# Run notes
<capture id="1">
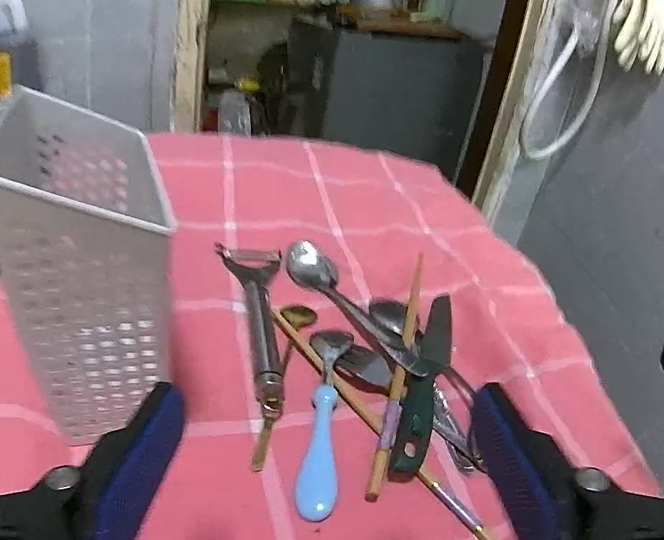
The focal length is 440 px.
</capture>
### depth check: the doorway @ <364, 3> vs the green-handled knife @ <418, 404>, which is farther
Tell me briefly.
My answer is the doorway.

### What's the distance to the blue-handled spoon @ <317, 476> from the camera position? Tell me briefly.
The blue-handled spoon @ <317, 476> sits about 217 mm away.

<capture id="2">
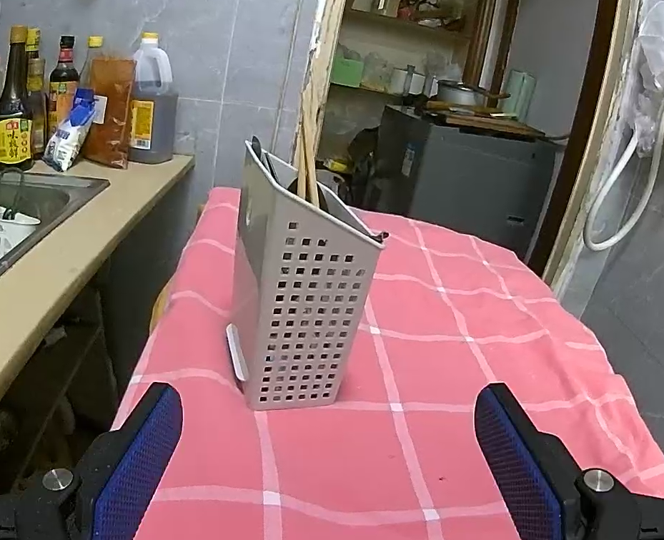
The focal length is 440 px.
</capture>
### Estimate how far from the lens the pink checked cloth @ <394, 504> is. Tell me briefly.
About 247 mm from the camera.

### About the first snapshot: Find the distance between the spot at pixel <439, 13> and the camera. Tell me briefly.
Looks like 1369 mm.

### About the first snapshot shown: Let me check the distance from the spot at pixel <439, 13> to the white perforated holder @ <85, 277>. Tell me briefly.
Best guess: 1614 mm.

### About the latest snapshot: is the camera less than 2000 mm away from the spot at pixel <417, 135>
yep

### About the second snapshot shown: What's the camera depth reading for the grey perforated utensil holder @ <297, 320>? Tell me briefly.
The depth is 274 mm.

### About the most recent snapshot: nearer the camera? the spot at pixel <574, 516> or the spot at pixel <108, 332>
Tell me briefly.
The spot at pixel <574, 516> is nearer.

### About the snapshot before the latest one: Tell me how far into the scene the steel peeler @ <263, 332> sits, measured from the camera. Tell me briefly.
Depth: 287 mm.

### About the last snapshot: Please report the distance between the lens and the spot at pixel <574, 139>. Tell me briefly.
It's roughly 996 mm from the lens.

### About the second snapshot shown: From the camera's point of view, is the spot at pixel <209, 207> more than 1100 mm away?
nope

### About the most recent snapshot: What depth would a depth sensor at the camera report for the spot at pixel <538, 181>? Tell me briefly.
Estimated at 1336 mm.

